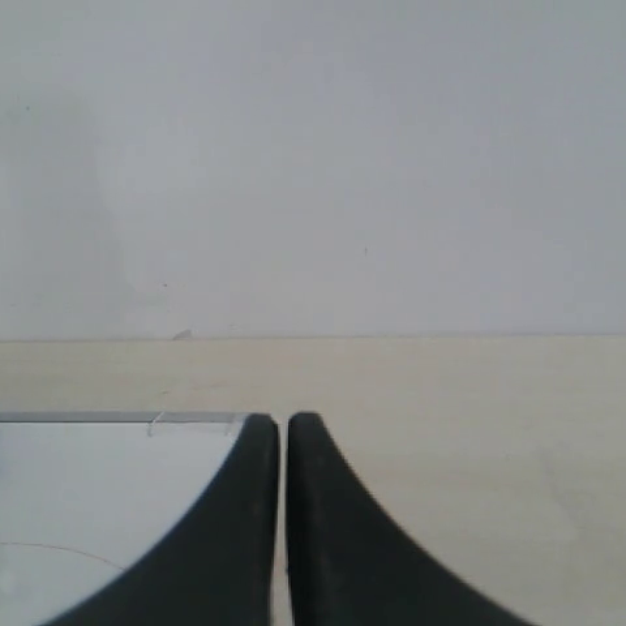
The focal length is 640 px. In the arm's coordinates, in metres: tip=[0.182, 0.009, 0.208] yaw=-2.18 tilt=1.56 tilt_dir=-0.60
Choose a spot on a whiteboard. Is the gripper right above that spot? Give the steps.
Whiteboard: at (14, 537)
Spot straight below the gripper: below the image
Gap right in the image ≈ -0.199 m
Gap up in the image ≈ 0.240 m
Image right, in the arm's axes = (cos(yaw), sin(yaw)) = (cos(-2.18), sin(-2.18)) = (-0.572, -0.820)
Image up, in the arm's axes = (-sin(yaw), cos(yaw)) = (0.820, -0.572)
Move = gap right * image right + gap up * image up = -0.199 * (-0.572, -0.820) + 0.240 * (0.820, -0.572) = (0.311, 0.026) m
Target = tip + move = (0.182, 0.009) + (0.311, 0.026) = (0.493, 0.035) m
Length of the move = sqrt(0.311^2 + 0.026^2) = 0.312 m
Lined up (within 0.02 m)? 0.312 >= 0.02, so no
